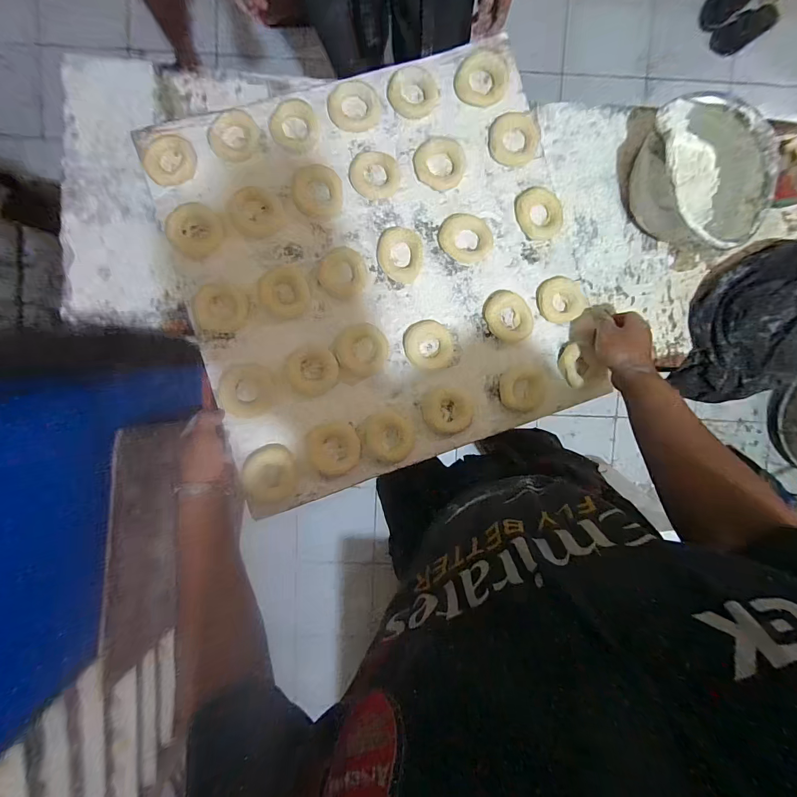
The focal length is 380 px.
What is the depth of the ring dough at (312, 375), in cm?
52.6
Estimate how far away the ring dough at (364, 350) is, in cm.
54.0
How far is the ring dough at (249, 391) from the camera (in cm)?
51.1
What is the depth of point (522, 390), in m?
0.560
